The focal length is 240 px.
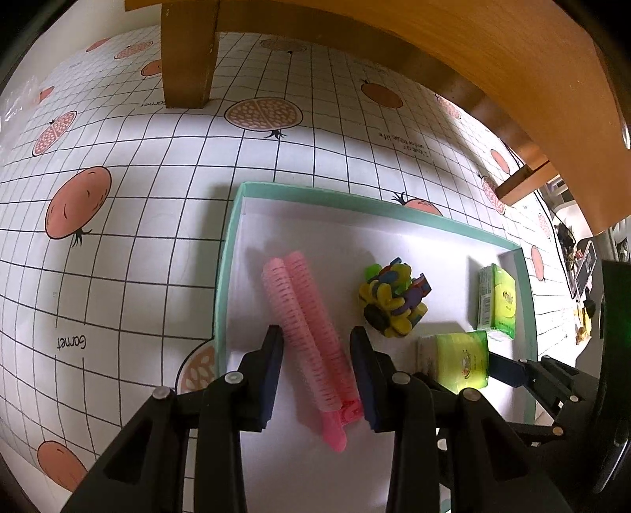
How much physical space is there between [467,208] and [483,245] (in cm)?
5.6

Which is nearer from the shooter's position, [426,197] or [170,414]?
[170,414]

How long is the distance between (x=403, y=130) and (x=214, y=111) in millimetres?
210

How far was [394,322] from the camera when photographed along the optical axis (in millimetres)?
123

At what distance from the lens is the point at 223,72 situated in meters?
0.19

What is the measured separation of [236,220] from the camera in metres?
0.13

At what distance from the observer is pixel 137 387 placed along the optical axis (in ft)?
0.32

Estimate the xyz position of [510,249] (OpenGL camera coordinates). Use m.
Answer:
(0.226, 0.026, -0.211)

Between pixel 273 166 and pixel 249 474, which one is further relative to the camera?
pixel 273 166

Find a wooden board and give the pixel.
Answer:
(513, 59)

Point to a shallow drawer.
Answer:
[233,245]

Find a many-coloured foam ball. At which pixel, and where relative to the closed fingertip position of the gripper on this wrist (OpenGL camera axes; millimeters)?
(394, 302), offset (42, 19, 11)

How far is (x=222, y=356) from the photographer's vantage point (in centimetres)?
11.1

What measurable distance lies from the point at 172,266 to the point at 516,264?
1.081ft

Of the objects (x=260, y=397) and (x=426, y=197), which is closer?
(x=260, y=397)

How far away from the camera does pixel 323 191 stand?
13.6 centimetres

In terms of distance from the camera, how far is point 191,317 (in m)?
0.12

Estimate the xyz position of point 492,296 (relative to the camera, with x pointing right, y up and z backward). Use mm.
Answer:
(159, -23, -172)

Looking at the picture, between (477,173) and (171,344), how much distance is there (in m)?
0.40

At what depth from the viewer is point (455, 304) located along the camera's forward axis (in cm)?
17.8
